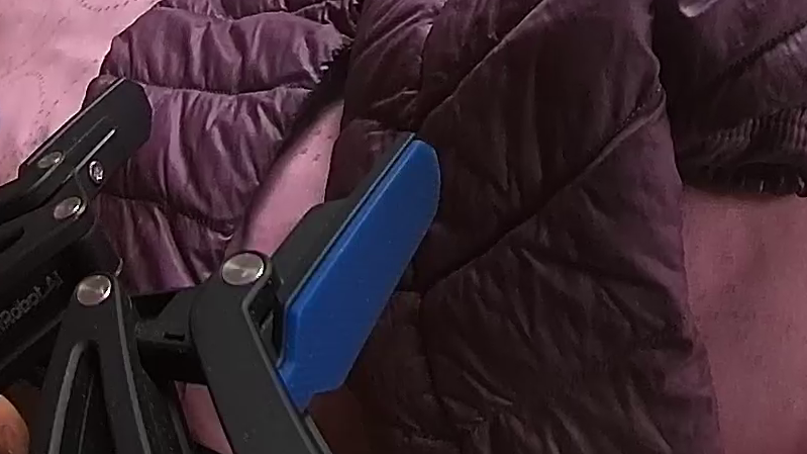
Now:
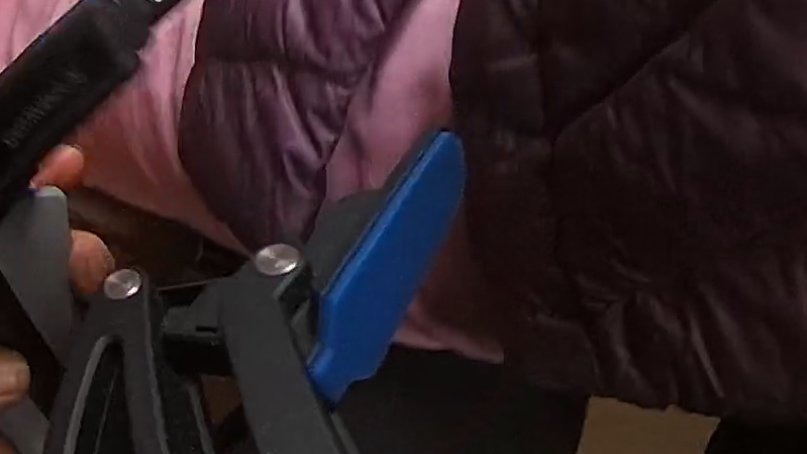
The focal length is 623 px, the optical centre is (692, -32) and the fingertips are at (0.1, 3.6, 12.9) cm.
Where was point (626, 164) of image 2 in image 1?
[488, 312]
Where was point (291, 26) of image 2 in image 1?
[172, 172]
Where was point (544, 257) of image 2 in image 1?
[419, 388]
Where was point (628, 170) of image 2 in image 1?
[490, 317]
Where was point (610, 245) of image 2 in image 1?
[476, 375]
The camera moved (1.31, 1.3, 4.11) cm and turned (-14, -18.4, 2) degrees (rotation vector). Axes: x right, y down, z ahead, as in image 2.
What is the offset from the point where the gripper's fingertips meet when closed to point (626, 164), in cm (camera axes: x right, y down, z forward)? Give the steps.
Match in image 1: (488, 312)
Lens distortion: too large to triangulate
Estimated depth ≈ 13.5 cm
Right of the camera ≈ -1.5 cm
Down from the camera ≈ 4.4 cm
From the fingertips = (right, down, depth) − fingertips = (-1.5, 4.4, 13.5) − (0.1, 3.6, 12.9) = (-1.6, 0.8, 0.6) cm
Between the fingers? yes
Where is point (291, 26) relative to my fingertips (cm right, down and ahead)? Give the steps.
Match in image 1: (172, 172)
Lens distortion: too large to triangulate
Estimated depth ≈ 19.3 cm
Right of the camera ≈ -14.7 cm
Down from the camera ≈ 2.1 cm
From the fingertips = (right, down, depth) − fingertips = (-14.7, 2.1, 19.3) − (0.1, 3.6, 12.9) = (-14.8, -1.5, 6.4) cm
Between the fingers? no
